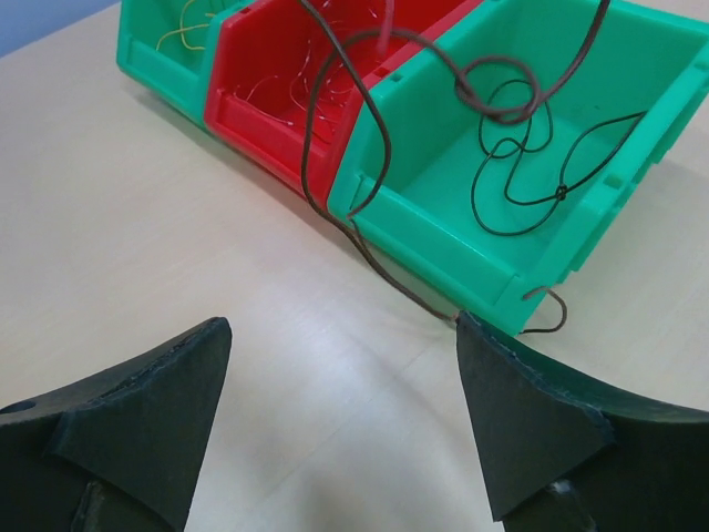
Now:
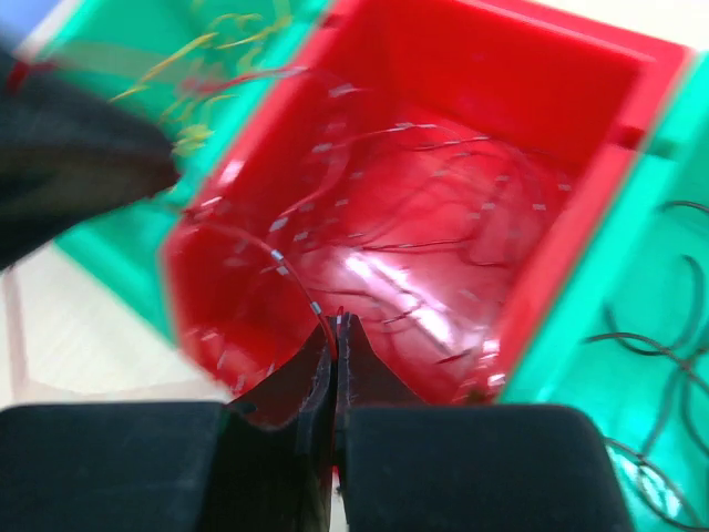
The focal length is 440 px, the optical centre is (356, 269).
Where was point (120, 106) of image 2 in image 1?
moved
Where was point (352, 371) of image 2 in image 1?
on the gripper
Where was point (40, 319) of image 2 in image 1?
[91, 134]
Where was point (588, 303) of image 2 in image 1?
[449, 43]
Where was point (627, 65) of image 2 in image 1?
out of view
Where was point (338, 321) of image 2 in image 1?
on the gripper
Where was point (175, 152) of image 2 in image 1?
moved
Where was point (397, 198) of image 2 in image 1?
hidden
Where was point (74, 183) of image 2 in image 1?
out of view
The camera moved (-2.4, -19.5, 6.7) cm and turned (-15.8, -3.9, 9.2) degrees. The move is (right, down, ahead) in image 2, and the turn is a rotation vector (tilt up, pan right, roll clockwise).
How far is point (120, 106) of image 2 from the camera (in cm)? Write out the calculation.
Match in image 1: it moved, so can't triangulate
Estimated depth ≈ 9.9 cm
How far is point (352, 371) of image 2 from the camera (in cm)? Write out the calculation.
Match in image 1: it moves with the camera, so can't triangulate
Estimated depth ≈ 9.4 cm
